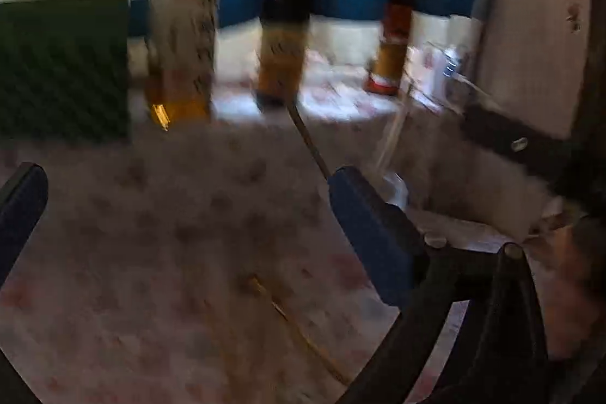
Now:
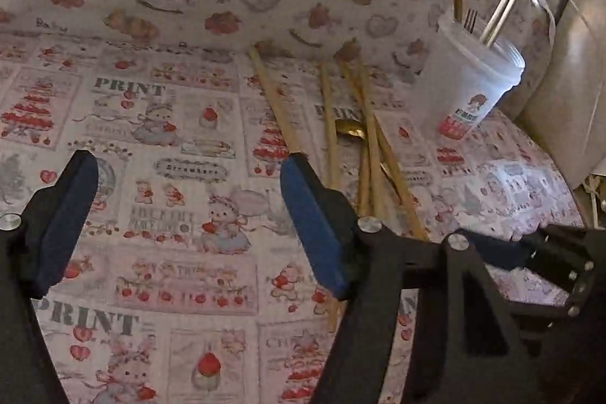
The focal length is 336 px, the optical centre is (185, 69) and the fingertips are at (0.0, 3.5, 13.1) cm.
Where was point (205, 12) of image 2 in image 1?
[130, 217]
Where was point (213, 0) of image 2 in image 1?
[134, 209]
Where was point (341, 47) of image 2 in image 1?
[247, 218]
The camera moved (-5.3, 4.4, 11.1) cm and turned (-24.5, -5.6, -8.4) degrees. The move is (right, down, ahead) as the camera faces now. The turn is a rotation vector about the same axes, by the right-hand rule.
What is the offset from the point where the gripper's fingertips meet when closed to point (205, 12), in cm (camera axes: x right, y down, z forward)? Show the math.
In image 1: (130, 217)
Lens distortion: too large to triangulate
Depth ≈ 26.7 cm
Right of the camera = (x - centre x) · depth / focal length = (205 - 185) · 26.7 / 336 = 1.6 cm
Down from the camera = (y - centre y) · depth / focal length = (12 - 69) · 26.7 / 336 = -4.5 cm
Offset = (right, down, depth) - fingertips = (1.6, -4.5, 26.7) - (0.0, 3.5, 13.1) = (1.6, -8.0, 13.6) cm
Between the fingers? no
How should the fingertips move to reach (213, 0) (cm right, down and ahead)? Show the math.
In image 1: (134, 209)
Lens distortion: too large to triangulate
Depth ≈ 25.9 cm
Right of the camera = (x - centre x) · depth / focal length = (213 - 185) · 25.9 / 336 = 2.2 cm
Down from the camera = (y - centre y) · depth / focal length = (0 - 69) · 25.9 / 336 = -5.3 cm
Offset = (right, down, depth) - fingertips = (2.2, -5.3, 25.9) - (0.0, 3.5, 13.1) = (2.2, -8.8, 12.8) cm
Between the fingers? no
